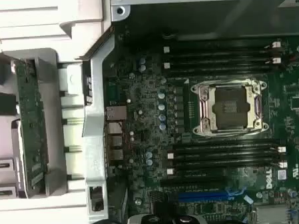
the motherboard located at (146, 105) z-depth ... 35.3cm.
3D distance between the CPU socket located at (229, 109) and the motherboard located at (146, 105) ... 11.1cm.
the CPU socket located at (229, 109) or pixel (272, 16) farther away ... The CPU socket located at (229, 109).
depth to pixel (45, 159) ... 33.7cm.
camera-nearest of pixel (174, 90) and pixel (104, 182) ... Pixel (104, 182).
pixel (222, 193) distance from viewpoint ... 34.9cm.
depth to pixel (71, 117) ... 36.8cm.
pixel (194, 152) camera depth ... 35.1cm.
